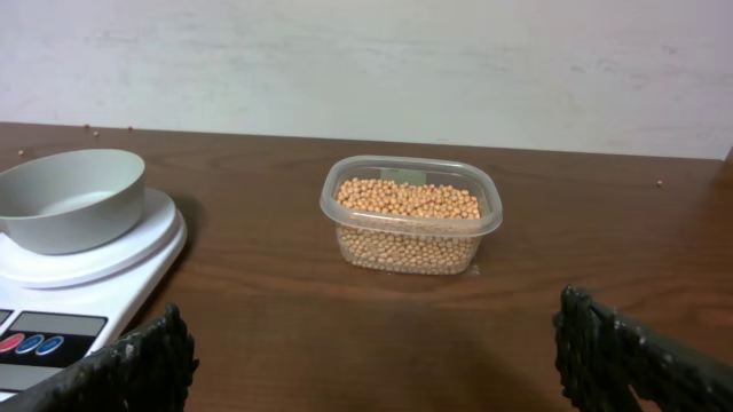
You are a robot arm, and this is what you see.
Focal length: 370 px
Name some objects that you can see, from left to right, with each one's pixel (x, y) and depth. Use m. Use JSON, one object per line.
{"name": "white kitchen scale", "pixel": [56, 311], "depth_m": 0.271}
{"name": "gray bowl", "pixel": [76, 201], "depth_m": 0.352}
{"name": "clear plastic container", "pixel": [391, 243], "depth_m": 0.318}

